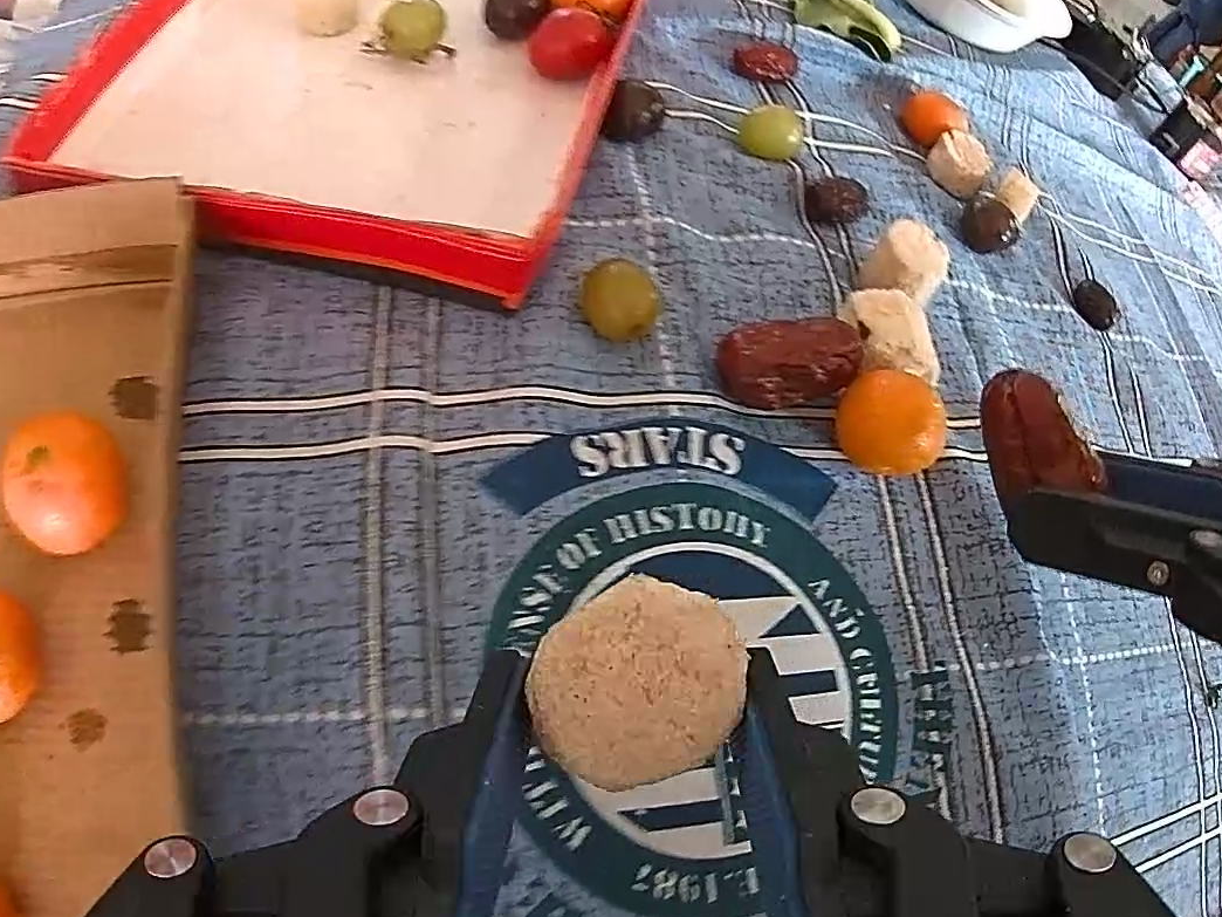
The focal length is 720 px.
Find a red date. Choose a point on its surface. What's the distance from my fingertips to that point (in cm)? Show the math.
Where the fingertips would meet: at (627, 672), depth: about 13.1 cm
Red date: at (802, 361), depth: about 20.3 cm
Ahead = object depth - fingertip depth = 20.3 - 13.1 = 7.2 cm
Right of the fingertips: about 5.1 cm
Down from the fingertips: about -7.0 cm
Straight-line distance = sqrt(ahead^2 + right^2 + down^2) = sqrt(7.2^2 + 5.1^2 + (-7.0)^2) = 11.3 cm
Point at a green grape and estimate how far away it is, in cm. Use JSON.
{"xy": [769, 134], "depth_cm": 26.2}
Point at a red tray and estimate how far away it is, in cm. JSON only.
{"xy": [476, 261], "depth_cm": 19.0}
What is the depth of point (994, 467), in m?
0.157
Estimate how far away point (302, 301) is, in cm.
19.9
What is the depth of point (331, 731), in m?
0.155
